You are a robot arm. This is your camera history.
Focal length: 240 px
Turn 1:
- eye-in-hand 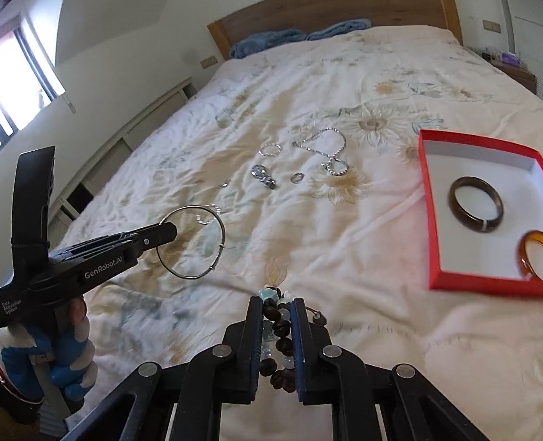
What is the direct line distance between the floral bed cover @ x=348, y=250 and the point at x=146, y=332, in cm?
25.7 cm
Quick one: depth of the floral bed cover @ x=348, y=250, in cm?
23.8 cm
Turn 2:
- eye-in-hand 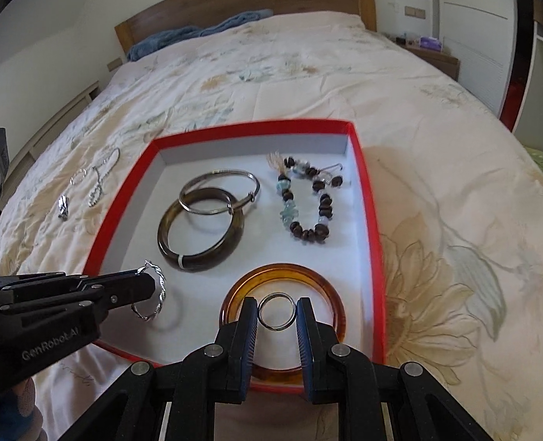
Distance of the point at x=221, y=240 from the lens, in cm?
17.4 cm
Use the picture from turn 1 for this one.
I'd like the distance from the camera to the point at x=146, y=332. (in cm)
24.3 cm
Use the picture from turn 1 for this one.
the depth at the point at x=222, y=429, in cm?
13.8 cm
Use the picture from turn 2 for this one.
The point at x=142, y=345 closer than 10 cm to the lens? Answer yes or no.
No
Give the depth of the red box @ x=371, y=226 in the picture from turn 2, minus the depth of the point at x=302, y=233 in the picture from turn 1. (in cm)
-14.4 cm
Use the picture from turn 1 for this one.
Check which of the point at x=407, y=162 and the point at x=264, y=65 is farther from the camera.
The point at x=264, y=65
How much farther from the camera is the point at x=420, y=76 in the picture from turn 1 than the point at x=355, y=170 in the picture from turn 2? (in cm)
30.0 cm
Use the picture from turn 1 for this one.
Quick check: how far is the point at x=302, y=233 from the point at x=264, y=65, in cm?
125.9 cm
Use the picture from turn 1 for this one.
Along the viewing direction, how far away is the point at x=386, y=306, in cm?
18.1 cm
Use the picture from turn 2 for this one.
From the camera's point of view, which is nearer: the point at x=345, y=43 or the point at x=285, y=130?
The point at x=285, y=130
